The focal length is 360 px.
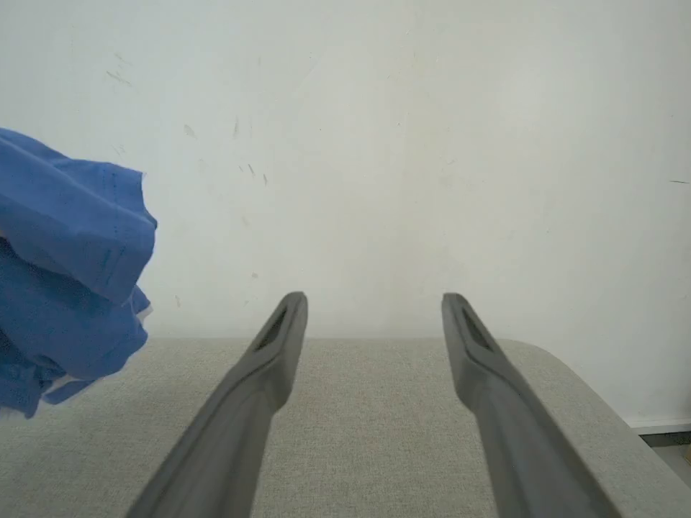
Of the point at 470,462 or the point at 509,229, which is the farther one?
the point at 509,229

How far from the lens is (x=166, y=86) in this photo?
476mm

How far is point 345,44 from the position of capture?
1.489 feet

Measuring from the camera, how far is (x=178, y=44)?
0.458 m

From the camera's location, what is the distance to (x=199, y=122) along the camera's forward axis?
49.1cm

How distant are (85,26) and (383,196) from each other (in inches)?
17.08

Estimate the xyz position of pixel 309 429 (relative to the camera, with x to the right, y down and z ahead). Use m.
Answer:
(-0.031, 0.148, 0.313)

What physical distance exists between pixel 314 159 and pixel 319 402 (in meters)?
0.321

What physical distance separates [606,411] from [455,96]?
423 millimetres

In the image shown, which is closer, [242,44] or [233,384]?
[233,384]

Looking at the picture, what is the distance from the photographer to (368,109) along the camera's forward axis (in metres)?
0.480

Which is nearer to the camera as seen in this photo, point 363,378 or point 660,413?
point 363,378

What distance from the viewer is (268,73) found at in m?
0.468

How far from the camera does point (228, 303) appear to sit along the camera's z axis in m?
0.586

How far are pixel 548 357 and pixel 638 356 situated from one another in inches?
12.75

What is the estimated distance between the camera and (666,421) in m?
0.665

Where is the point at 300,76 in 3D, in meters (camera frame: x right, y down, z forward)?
(-0.059, -0.238, 0.468)

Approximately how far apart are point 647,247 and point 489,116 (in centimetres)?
35.4

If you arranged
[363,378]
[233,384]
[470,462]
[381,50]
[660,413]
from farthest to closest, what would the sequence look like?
[660,413] > [381,50] > [363,378] > [470,462] > [233,384]

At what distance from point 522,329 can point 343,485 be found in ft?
1.505

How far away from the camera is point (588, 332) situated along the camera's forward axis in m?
0.597

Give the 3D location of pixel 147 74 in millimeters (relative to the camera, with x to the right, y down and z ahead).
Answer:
(-255, -238, 471)

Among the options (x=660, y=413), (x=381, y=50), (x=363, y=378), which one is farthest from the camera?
(x=660, y=413)
